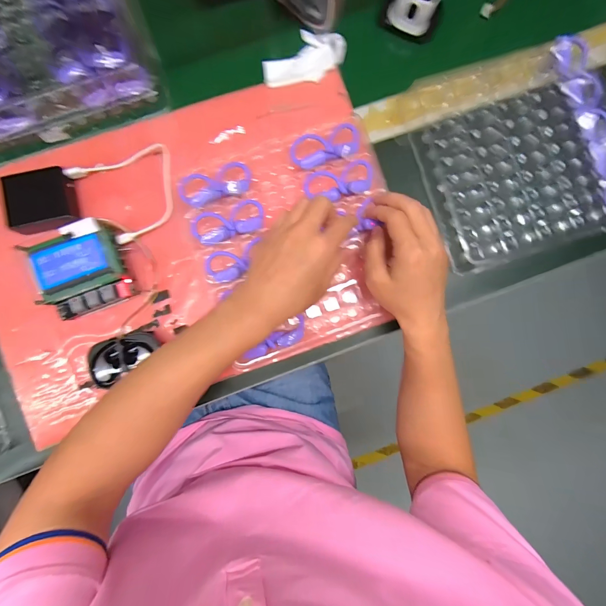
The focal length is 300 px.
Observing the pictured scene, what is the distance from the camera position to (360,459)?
1.166m

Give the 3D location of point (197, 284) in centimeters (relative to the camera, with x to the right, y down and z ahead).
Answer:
(-13.4, -2.4, 38.3)

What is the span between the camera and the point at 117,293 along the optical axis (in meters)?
0.364

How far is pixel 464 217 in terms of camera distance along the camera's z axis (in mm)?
401

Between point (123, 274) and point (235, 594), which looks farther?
point (123, 274)

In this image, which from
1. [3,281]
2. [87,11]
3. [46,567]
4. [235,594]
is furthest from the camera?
[3,281]

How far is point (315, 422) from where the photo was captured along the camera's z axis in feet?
1.742

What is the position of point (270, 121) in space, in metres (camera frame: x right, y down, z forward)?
(-0.042, -0.236, 0.394)

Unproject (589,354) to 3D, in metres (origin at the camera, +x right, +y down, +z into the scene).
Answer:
(1.206, 0.216, 1.275)

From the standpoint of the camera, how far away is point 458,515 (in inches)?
11.82

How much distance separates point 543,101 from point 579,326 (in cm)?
123.7

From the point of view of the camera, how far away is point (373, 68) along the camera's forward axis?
446 millimetres

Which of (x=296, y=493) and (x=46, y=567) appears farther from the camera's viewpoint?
(x=296, y=493)

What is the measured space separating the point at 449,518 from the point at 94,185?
549 mm

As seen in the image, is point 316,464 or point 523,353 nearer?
point 316,464

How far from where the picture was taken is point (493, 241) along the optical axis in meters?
0.390

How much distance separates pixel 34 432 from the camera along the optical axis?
0.381m

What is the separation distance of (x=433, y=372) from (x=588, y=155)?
0.345m

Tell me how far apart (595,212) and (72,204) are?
0.670m

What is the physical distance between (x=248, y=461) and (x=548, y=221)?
51.5 cm

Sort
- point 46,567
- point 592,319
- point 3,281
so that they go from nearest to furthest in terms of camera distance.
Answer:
point 46,567
point 3,281
point 592,319

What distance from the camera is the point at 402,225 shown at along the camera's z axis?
314 millimetres

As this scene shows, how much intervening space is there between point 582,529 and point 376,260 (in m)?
2.366
